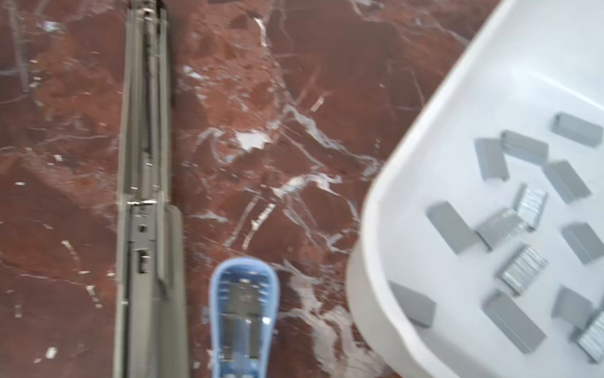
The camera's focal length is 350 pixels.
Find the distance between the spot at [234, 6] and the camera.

approx. 0.284 m

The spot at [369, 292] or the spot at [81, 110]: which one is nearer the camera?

the spot at [369, 292]

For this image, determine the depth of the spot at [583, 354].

approx. 0.193 m

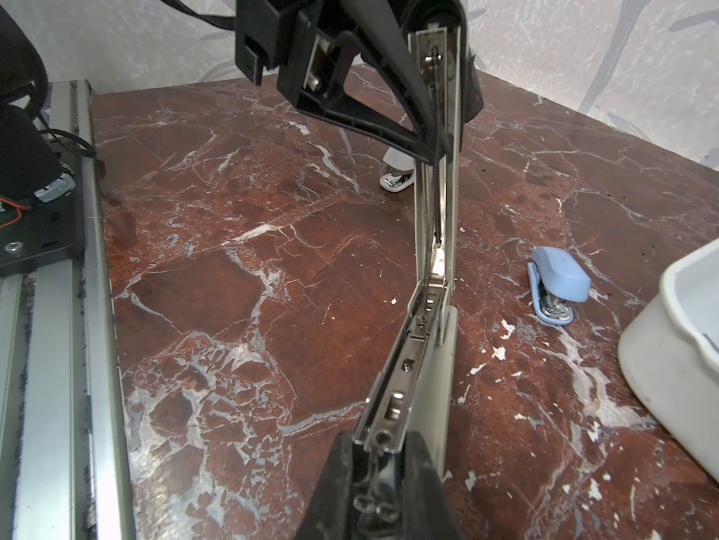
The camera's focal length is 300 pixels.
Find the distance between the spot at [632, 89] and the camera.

approx. 0.485 m

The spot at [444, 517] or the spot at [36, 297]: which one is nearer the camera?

the spot at [444, 517]

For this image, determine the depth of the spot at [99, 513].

approx. 0.150 m

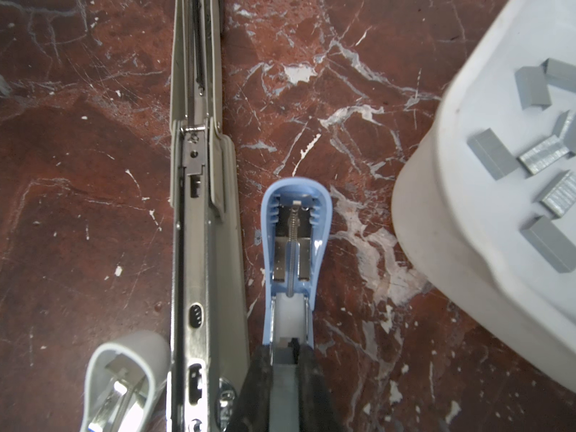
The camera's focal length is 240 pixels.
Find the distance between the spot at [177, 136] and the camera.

approx. 0.119 m

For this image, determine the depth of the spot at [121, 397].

approx. 0.098 m

